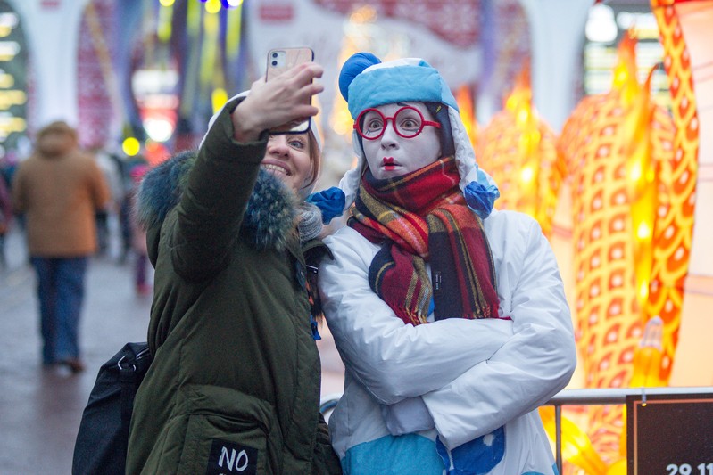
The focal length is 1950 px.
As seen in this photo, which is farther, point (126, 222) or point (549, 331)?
point (126, 222)

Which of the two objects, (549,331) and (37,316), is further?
(37,316)

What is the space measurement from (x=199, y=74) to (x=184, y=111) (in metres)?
1.45

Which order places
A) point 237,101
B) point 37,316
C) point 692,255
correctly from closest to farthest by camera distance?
point 237,101
point 692,255
point 37,316

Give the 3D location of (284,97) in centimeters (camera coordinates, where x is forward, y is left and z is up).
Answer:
(353, 13, 25)

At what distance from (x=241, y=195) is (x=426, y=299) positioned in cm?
80

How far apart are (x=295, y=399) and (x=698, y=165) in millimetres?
3292

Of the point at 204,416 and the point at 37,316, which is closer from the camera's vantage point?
the point at 204,416

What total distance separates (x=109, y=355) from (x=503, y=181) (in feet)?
17.0

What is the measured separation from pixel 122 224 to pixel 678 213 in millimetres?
20758

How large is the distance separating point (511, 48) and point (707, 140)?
36.6 metres

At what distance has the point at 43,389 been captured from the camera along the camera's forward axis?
487 inches

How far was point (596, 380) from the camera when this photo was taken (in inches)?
333

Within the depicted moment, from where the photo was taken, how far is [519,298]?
4.30 m

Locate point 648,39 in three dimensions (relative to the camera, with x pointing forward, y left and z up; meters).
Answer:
(46.03, -6.88, 4.67)

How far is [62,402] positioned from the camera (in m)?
11.7

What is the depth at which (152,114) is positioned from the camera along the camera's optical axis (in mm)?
52094

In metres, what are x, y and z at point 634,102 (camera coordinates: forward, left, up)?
(8.59, -1.22, 0.59)

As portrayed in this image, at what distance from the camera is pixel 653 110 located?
28.1 feet

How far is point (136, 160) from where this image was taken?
2956 cm

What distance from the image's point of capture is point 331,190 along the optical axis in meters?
4.61

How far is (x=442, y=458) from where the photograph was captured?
4.11 metres

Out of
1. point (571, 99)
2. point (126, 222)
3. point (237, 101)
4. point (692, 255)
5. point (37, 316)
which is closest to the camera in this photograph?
point (237, 101)
